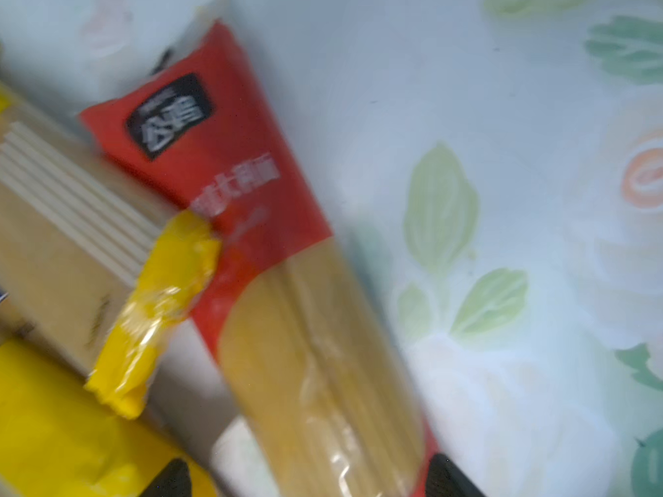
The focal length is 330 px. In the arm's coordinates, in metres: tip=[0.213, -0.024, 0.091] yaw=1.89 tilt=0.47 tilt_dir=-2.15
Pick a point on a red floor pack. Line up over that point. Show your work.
Red floor pack: pixel (308, 332)
Spot straight below the gripper: (331, 404)
Gap right in the picture ≈ -0.010 m
Gap up in the picture ≈ 0.027 m
Picture right, in the arm's axes = (cos(yaw), sin(yaw)) = (cos(1.89), sin(1.89)) = (-0.314, 0.949)
Picture up, in the arm's axes = (-sin(yaw), cos(yaw)) = (-0.949, -0.314)
Move = gap right * picture right + gap up * picture up = -0.010 * (-0.314, 0.949) + 0.027 * (-0.949, -0.314) = (-0.022, -0.018) m
Target = tip + move = (0.213, -0.024) + (-0.022, -0.018) = (0.191, -0.042) m
Length of the move = sqrt((-0.022)^2 + (-0.018)^2) = 0.028 m
Lined up before the move (within 0.02 m)? 0.028 >= 0.02, so no
